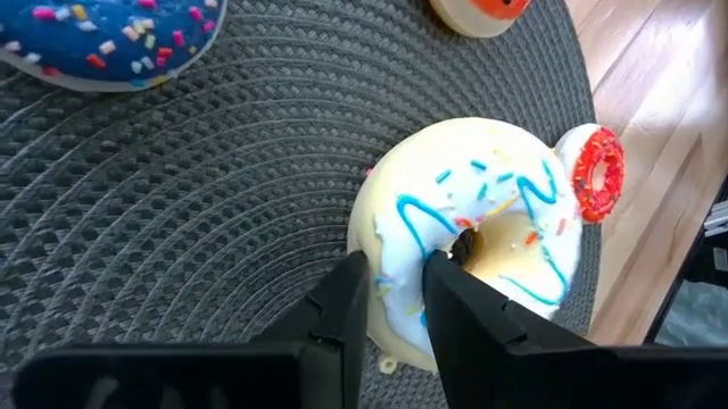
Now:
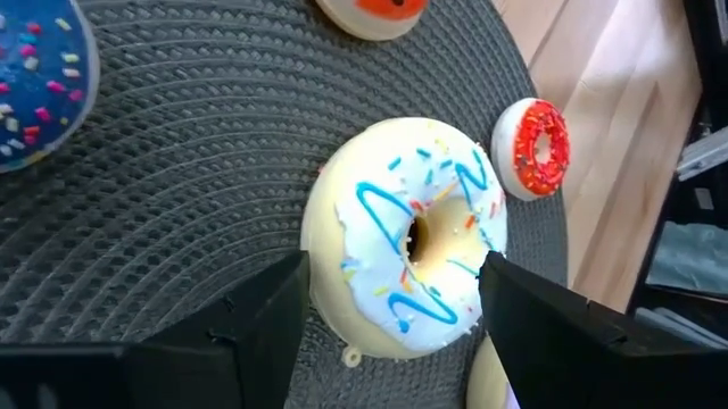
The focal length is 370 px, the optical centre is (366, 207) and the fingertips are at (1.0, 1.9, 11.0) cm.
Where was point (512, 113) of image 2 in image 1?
[575, 135]
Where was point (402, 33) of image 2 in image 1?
[494, 34]
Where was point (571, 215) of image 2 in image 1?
[604, 249]
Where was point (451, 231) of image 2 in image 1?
[508, 245]
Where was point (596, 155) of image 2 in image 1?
[635, 195]
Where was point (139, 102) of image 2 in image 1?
[246, 51]
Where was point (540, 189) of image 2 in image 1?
[591, 215]
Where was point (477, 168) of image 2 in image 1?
[545, 181]
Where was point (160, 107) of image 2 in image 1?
[264, 60]
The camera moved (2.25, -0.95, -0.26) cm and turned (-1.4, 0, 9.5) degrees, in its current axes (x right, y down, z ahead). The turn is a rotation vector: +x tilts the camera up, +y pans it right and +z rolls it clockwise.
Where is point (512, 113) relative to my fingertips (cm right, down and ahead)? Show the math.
Match in image 1: (575, 135)
Lens distortion: small
With the camera's turn undone = (575, 135) rotated by (1.4, 0, -9.5) degrees = (561, 92)
Shift in x = 561 - 512 = 49 px
Pixels from centre = 561 - 366 = 195 px
Depth = (focal length · move right - pixels from centre · move ahead) / shift = (370 · 2.25 - 195 · (-0.26)) / 49 = (832.5 - (-50.7)) / 49 = 883.2 / 49 = 18.0 cm
Right of the camera = (x - centre x) · depth / focal length = (512 - 366) · 18.0 / 370 = 7.1 cm
Down from the camera = (y - centre y) · depth / focal length = (113 - 207) · 18.0 / 370 = -4.6 cm
From the fingertips = (right, down, depth) - fingertips = (7.1, -4.6, 18.0) - (1.0, 1.9, 11.0) = (6.1, -6.5, 7.0) cm
Would closing now pinch that exact spot? no
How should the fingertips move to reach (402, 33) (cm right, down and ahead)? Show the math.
Match in image 1: (494, 34)
Lens distortion: small
With the camera's turn undone = (494, 34) rotated by (1.4, 0, -9.5) degrees = (464, 4)
Shift in x = 464 - 402 = 62 px
Pixels from centre = 464 - 366 = 98 px
Depth = (focal length · move right - pixels from centre · move ahead) / shift = (370 · 2.25 - 98 · (-0.26)) / 62 = (832.5 - (-25.48)) / 62 = 857.98 / 62 = 13.8 cm
Right of the camera = (x - centre x) · depth / focal length = (402 - 366) · 13.8 / 370 = 1.3 cm
Down from the camera = (y - centre y) · depth / focal length = (33 - 207) · 13.8 / 370 = -6.5 cm
From the fingertips = (right, down, depth) - fingertips = (1.3, -6.5, 13.8) - (1.0, 1.9, 11.0) = (0.3, -8.4, 2.8) cm
Would closing now pinch that exact spot? no
